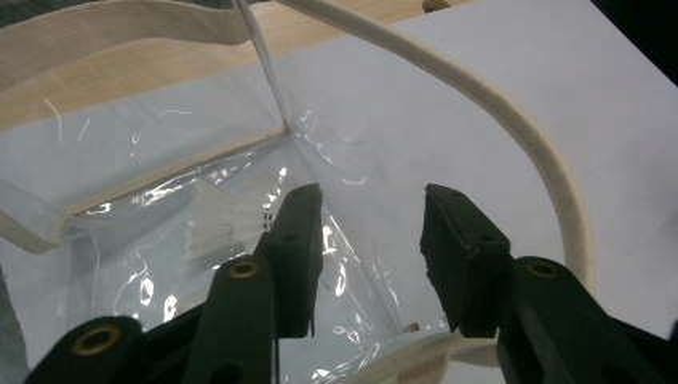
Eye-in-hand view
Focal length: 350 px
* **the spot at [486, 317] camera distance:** 3.0in
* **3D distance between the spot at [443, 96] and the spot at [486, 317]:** 14.6in
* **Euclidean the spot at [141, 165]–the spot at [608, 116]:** 21.9in
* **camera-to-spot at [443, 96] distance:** 16.0in
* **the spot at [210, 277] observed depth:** 11.1in
